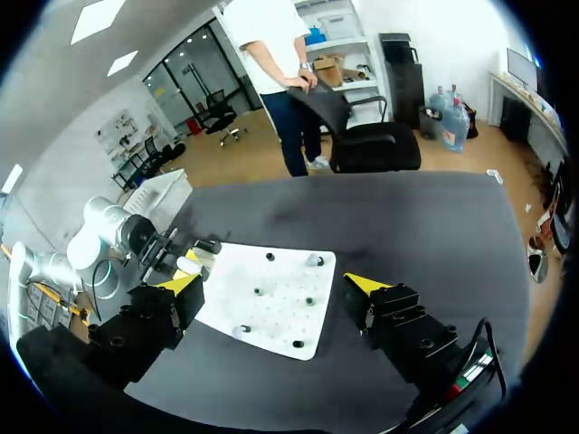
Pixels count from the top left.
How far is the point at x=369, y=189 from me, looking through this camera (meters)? 0.33
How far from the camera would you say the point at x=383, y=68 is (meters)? 1.24
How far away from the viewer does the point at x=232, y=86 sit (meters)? 3.30
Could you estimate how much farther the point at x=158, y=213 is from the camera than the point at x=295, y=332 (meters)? 0.26
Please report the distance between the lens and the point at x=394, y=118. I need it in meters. 1.53
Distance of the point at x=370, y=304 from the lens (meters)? 0.07
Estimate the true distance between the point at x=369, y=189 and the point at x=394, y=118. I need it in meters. 1.81
